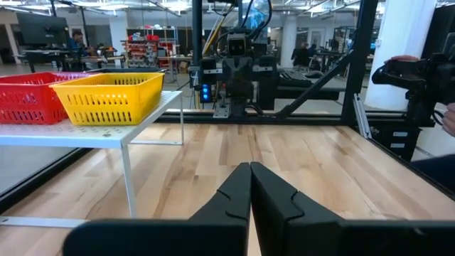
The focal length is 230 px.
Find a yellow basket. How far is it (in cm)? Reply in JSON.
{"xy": [112, 99], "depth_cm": 29.8}
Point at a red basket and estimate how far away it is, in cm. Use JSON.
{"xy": [30, 105], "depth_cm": 29.9}
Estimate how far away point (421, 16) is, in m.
3.019
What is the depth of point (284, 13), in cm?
341.4
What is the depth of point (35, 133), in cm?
28.5
